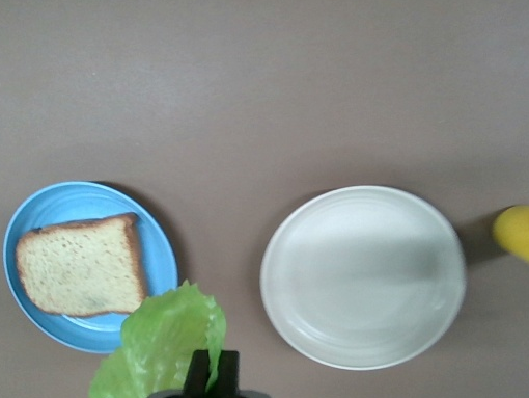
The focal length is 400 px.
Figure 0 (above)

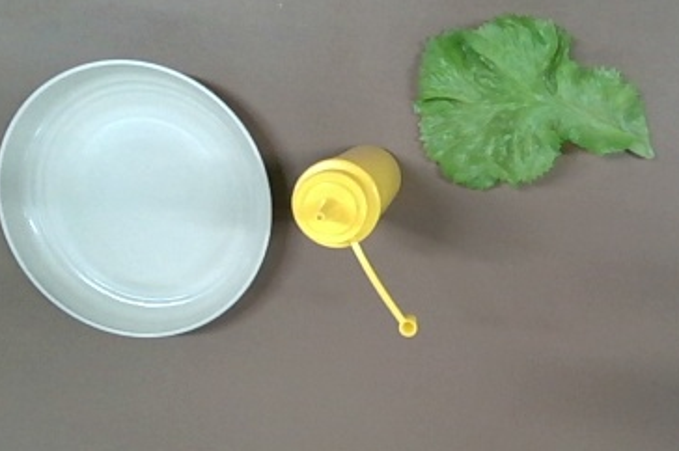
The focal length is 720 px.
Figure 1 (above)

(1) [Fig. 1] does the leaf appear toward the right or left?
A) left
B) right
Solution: B
